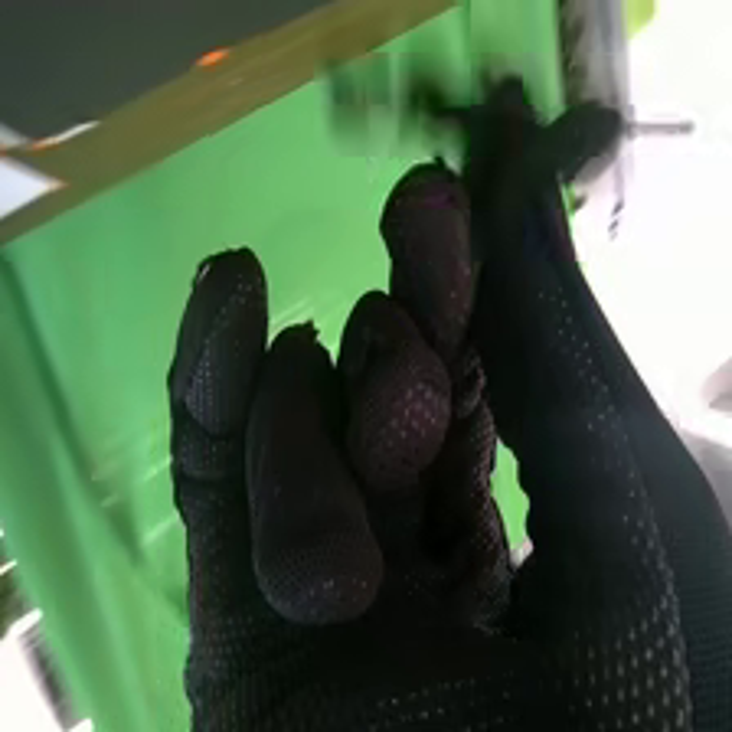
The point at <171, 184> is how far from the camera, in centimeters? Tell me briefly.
The point at <171, 184> is at a depth of 112.2 centimeters.
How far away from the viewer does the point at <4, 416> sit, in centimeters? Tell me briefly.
The distance from the camera to the point at <4, 416> is 104.1 centimeters.
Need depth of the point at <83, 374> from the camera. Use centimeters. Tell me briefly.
The camera sees the point at <83, 374> at a depth of 110.6 centimeters.
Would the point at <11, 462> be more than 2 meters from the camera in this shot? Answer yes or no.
No.
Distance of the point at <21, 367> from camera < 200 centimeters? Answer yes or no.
Yes.
